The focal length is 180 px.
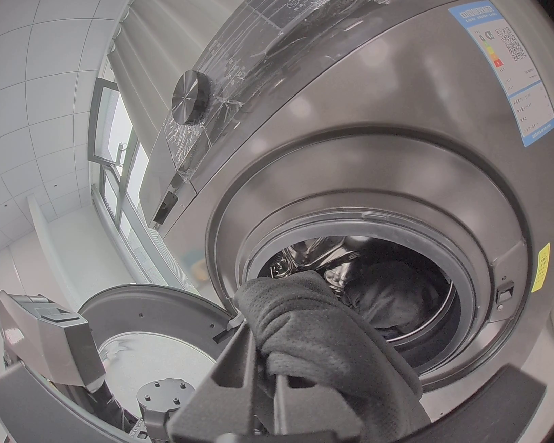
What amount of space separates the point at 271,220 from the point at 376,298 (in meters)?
0.274

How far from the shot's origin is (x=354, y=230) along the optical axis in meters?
0.147

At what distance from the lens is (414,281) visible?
29.4 centimetres

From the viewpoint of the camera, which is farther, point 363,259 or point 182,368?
point 363,259

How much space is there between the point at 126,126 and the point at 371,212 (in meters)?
2.424

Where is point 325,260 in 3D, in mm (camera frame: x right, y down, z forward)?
(150, 121, 532)

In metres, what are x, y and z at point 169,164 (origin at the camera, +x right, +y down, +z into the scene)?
(-0.145, -0.079, 0.209)

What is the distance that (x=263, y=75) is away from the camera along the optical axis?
0.117m

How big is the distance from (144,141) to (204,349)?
55.47 inches

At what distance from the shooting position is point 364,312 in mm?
307

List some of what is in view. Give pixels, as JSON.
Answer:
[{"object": "garment", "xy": [323, 335]}]

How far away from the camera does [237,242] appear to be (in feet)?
0.765

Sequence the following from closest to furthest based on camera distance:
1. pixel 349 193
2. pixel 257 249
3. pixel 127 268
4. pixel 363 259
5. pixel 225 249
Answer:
pixel 349 193, pixel 257 249, pixel 225 249, pixel 363 259, pixel 127 268

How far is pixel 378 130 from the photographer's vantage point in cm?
10.9

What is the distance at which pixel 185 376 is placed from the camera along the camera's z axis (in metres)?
0.211

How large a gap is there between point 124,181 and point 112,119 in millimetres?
902

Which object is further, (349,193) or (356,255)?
(356,255)

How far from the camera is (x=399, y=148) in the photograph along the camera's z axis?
0.109m
